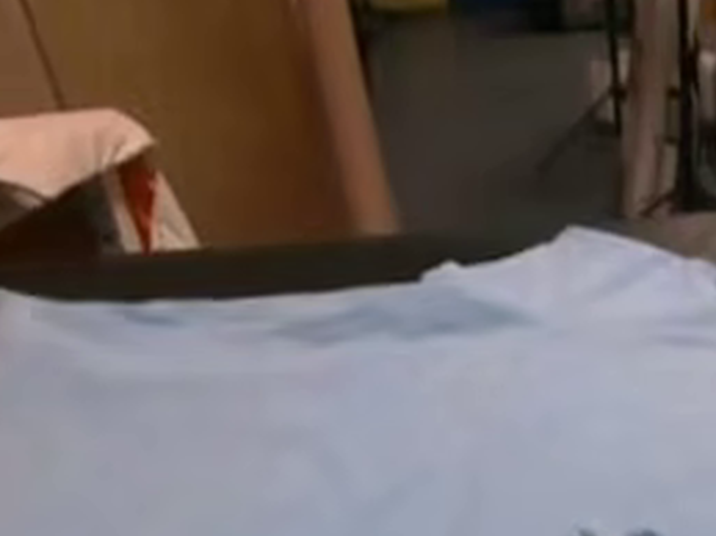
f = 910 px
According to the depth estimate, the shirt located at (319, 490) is 1.4 feet from the camera.
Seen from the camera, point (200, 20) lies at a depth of 6.6 feet.
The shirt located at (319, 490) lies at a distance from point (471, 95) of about 14.7 feet.
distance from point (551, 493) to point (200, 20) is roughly 5.8 feet
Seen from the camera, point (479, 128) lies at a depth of 13.6 feet.
